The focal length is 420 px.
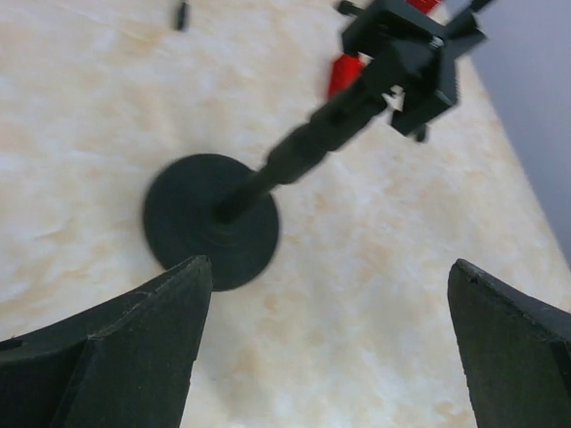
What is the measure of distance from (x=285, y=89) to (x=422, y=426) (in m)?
0.35

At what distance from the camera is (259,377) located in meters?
0.32

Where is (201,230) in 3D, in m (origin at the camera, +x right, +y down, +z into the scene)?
(-0.060, 0.012, 0.316)

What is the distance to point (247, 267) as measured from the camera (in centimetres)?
33.0

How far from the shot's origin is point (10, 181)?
0.28 meters

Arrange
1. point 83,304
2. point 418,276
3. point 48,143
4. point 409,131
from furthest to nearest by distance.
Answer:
point 418,276
point 48,143
point 83,304
point 409,131

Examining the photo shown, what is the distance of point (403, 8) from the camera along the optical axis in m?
0.15

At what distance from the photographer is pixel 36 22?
322mm

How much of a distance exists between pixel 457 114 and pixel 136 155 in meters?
0.46

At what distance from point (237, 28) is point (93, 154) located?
0.657ft

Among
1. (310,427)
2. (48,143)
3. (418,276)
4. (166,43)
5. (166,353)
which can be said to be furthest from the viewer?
(418,276)

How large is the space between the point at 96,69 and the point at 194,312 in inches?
10.60

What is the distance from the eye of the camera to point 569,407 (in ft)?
0.23

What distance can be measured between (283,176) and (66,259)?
15.1cm

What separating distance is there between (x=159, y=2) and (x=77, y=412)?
1.278 ft

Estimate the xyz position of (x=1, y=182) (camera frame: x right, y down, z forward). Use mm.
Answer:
(-175, -20, 278)

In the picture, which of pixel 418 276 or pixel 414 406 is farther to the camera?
pixel 418 276

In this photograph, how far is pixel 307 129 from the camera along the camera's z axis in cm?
21.9

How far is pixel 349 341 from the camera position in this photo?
0.37 m

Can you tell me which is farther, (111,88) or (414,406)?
(414,406)

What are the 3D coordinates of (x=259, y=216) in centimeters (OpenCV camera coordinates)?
(-2.0, 0.2, 34.6)

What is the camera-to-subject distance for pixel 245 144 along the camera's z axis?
38.2 centimetres

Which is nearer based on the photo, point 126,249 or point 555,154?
point 126,249
